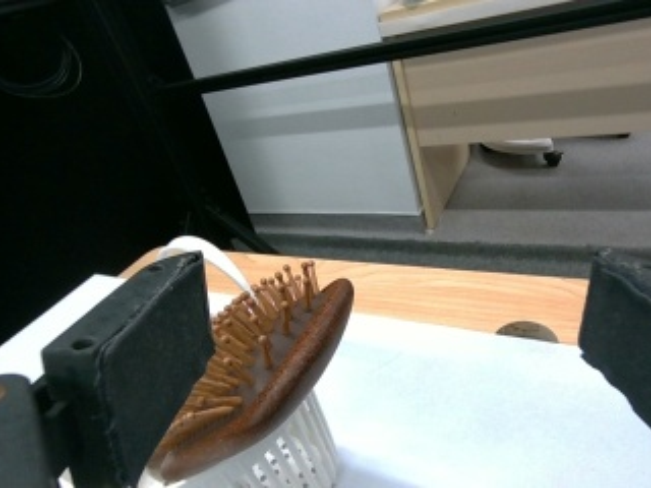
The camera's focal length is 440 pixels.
How far is the surface at (x=481, y=303) from where the picture was taken in millimeters? Reply in plain English.
The estimated depth of the surface at (x=481, y=303) from the camera is 389 mm.
The surface at (x=538, y=204) vs the surface at (x=230, y=367): is the first one nearer the camera? Reply YES or NO.
NO.
What distance is the surface at (x=296, y=171) from the camera at in millimeters? Reply in plain English.
In camera coordinates, the surface at (x=296, y=171) has a depth of 1679 mm.
what is distance of the surface at (x=529, y=462) to the camera
[millimeters] Reply in plain English.
The photo places the surface at (x=529, y=462) at a depth of 244 mm.
